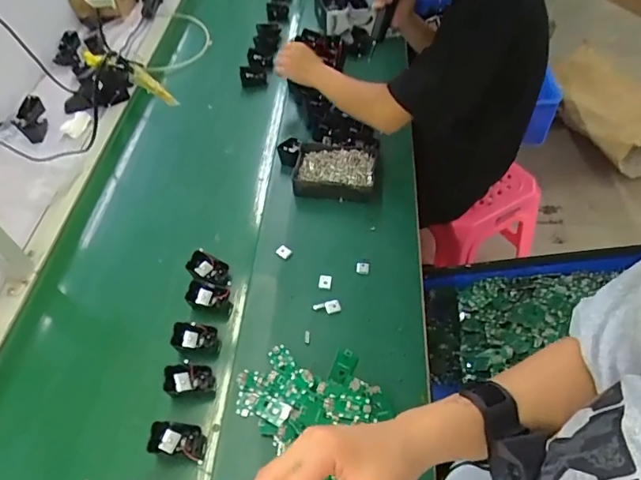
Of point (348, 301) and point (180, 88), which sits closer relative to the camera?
point (348, 301)

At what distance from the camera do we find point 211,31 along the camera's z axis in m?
1.461

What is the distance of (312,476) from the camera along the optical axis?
31.6 centimetres

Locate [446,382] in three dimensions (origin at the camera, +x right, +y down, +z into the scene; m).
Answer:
(0.244, 0.275, 0.945)

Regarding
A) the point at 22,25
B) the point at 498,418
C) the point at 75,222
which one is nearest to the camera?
the point at 498,418

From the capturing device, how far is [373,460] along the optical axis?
1.098 ft

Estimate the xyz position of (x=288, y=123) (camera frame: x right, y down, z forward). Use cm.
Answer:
(-7.7, -27.9, 117.3)

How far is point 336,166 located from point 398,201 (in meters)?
0.149

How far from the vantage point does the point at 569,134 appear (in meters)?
2.078

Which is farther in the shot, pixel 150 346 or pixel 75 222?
pixel 75 222

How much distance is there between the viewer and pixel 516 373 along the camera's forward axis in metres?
0.426

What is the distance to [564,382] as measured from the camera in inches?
16.39

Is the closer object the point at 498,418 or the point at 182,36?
the point at 498,418

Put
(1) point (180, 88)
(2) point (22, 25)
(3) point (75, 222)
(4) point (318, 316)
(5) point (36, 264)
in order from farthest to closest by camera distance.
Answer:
(2) point (22, 25) > (1) point (180, 88) > (3) point (75, 222) > (5) point (36, 264) > (4) point (318, 316)

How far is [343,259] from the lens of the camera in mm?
885

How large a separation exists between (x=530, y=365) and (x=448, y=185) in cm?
83.8

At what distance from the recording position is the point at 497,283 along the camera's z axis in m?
1.077

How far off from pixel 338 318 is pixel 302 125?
1.779ft

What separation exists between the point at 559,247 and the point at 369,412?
1508mm

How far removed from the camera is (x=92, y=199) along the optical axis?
116.8 cm

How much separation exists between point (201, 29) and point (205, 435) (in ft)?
3.951

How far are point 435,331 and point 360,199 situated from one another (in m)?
0.325

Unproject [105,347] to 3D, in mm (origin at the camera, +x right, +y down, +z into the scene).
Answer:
(-418, 210, 954)
